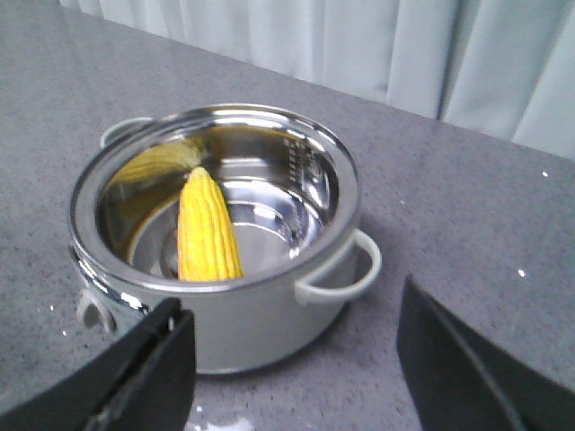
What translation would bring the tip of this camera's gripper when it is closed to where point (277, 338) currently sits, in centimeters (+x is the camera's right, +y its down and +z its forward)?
(-0.9, 7.0, 22.1)

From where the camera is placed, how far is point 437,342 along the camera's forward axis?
9.0 centimetres

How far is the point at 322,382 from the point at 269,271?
0.141m

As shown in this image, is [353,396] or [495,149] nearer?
[353,396]

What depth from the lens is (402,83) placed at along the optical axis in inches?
26.13

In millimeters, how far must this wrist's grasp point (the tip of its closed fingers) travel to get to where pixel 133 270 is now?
214

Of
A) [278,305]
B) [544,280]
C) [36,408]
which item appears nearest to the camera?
[36,408]

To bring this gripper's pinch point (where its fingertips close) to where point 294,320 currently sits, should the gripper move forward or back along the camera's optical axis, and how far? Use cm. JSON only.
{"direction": "forward", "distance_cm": 21.5}

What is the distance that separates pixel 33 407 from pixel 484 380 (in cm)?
7.1

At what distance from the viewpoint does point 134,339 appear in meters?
0.090

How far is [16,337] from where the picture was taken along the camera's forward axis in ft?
1.374

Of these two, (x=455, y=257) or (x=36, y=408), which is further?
(x=455, y=257)

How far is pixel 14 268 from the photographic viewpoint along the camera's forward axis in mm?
480

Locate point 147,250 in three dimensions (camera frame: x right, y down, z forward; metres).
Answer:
(-0.133, 0.044, 0.432)

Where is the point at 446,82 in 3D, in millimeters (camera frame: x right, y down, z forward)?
(231, -175, 634)

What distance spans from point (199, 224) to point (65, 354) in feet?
0.568

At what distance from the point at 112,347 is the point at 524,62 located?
2.021 feet

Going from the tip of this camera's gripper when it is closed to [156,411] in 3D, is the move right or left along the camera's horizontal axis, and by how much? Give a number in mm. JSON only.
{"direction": "left", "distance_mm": 29}

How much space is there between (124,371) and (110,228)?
1.065 ft

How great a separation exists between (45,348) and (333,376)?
0.865 ft

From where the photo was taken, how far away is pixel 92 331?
42.1cm

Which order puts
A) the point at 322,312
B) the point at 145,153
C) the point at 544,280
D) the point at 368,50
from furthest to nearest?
1. the point at 368,50
2. the point at 544,280
3. the point at 145,153
4. the point at 322,312

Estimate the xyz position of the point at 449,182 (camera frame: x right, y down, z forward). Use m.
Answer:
(0.210, -0.028, 0.565)

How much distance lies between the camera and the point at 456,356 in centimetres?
8.2

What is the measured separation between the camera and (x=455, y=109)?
0.644 meters

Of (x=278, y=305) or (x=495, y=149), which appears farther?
(x=495, y=149)

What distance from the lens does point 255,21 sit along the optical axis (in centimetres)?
75.4
